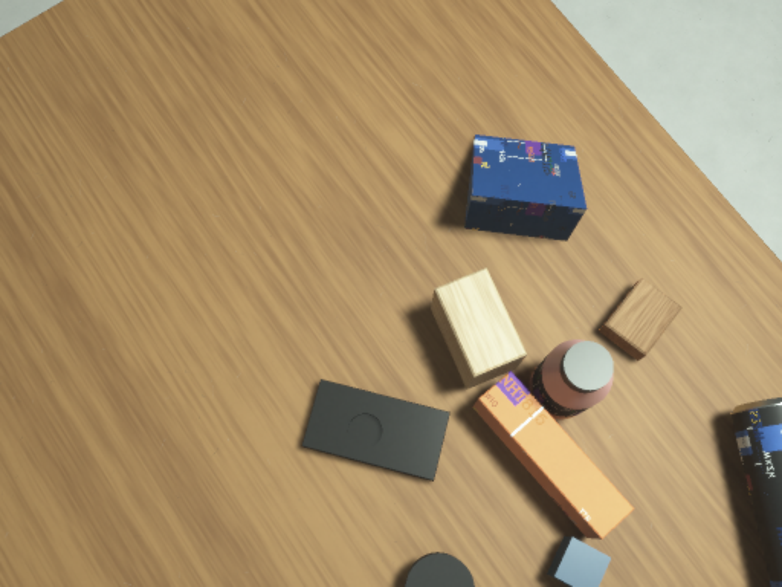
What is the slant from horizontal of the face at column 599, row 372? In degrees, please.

0 deg.

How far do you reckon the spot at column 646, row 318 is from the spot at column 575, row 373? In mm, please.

108 mm.

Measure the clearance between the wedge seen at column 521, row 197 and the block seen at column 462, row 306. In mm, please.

46 mm.

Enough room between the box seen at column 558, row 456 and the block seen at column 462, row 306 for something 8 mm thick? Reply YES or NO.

NO.

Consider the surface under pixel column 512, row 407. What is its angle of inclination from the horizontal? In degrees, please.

0 deg.

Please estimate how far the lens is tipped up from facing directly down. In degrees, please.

15 deg.

